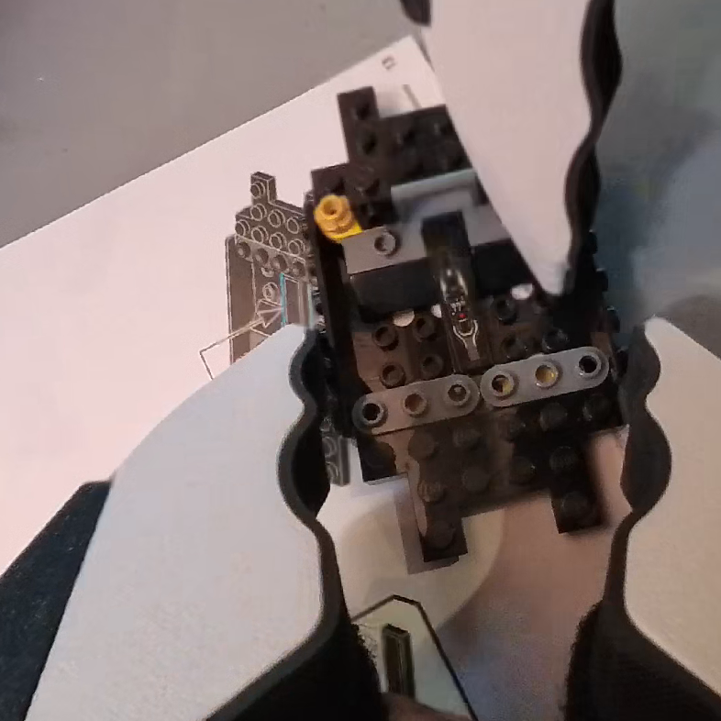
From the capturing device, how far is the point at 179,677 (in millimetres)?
71

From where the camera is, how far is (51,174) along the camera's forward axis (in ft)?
0.597

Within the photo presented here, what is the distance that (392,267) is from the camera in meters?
0.142

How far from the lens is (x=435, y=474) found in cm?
13.5

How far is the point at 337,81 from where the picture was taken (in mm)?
171

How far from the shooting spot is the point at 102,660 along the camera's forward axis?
0.242 ft

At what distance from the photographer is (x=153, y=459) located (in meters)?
0.100
